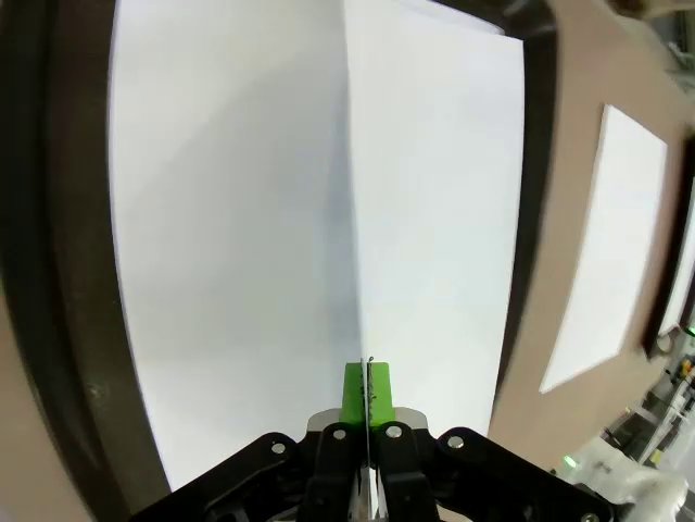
Depth of pixel (420,131) from the viewer? Tell me briefly.
195 mm from the camera.

Work out how far pixel (255,124) is from the camera's viewpoint. Tell me briefly.
Pixel (255,124) sits about 158 mm away.

Estimate the camera's range to pixel (138,102). Tell me briefly.
Estimated at 133 mm.

